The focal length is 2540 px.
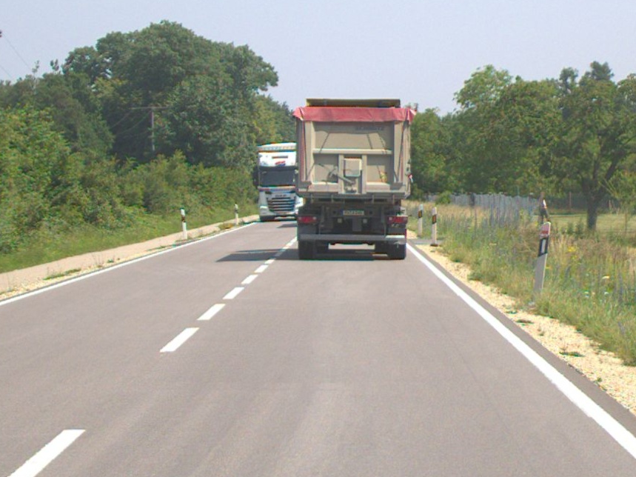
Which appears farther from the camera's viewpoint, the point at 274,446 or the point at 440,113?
the point at 440,113

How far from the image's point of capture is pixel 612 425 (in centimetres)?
1660

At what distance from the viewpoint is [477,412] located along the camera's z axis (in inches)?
688

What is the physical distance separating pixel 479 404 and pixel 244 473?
4828 mm

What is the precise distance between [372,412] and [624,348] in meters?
8.97

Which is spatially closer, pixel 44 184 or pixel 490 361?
pixel 490 361

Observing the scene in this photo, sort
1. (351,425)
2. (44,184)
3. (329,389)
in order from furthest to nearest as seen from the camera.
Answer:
(44,184) > (329,389) > (351,425)

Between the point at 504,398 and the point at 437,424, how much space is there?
2.16 m

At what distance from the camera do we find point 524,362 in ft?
74.6

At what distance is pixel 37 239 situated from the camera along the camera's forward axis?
7054 centimetres

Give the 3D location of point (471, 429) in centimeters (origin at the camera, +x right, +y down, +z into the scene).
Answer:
(99, 123, 1634)

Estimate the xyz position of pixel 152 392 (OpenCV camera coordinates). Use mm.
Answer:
(-1240, 1148, 19101)

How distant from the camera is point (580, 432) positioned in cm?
1608

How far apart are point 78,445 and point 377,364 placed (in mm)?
7239

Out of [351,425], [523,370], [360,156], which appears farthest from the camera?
[360,156]

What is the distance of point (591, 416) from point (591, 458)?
2772 millimetres

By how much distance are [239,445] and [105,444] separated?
797 millimetres

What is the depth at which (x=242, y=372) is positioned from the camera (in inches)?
830

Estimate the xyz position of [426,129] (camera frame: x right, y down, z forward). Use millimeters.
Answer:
(2370, -2372, 55510)

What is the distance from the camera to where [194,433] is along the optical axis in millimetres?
15817

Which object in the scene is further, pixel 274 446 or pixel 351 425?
pixel 351 425

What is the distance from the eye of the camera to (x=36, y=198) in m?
71.1

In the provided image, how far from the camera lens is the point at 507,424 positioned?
1671 centimetres
